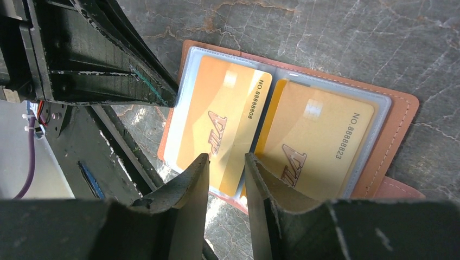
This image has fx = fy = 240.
<question>Fingertips: closer than 28 mm to the gold card at (232, 86)? (Y/N)</question>
<answer>N</answer>
